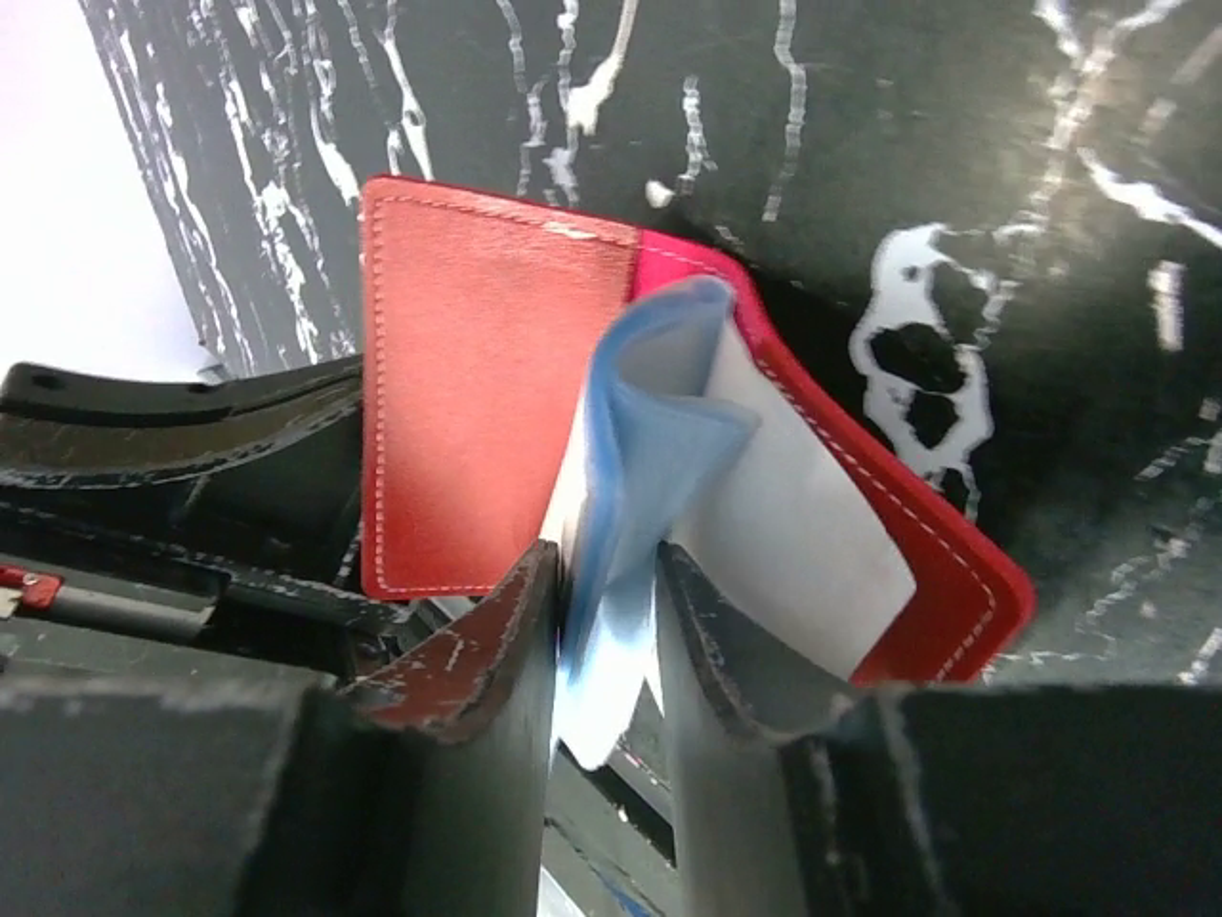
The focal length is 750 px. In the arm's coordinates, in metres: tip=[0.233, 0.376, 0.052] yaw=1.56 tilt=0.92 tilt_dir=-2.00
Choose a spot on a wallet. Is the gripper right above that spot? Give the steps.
Wallet: at (493, 295)
Where the gripper would land: (609, 564)
Offset right in the picture: about -0.037 m
Offset up in the picture: about 0.046 m
Picture right, in the arm's axes = (cos(yaw), sin(yaw)) = (cos(1.56), sin(1.56)) = (0.011, 1.000)
Picture up, in the arm's axes = (-sin(yaw), cos(yaw)) = (-1.000, 0.011)
Move = offset right * picture right + offset up * picture up = -0.037 * (0.011, 1.000) + 0.046 * (-1.000, 0.011) = (-0.046, -0.036) m
New position = tip + move = (0.233, 0.376) + (-0.046, -0.036) = (0.187, 0.340) m
Length of the move = sqrt((-0.046)^2 + (-0.036)^2) = 0.058 m
Lined up (within 0.02 m)? 0.058 >= 0.02, so no
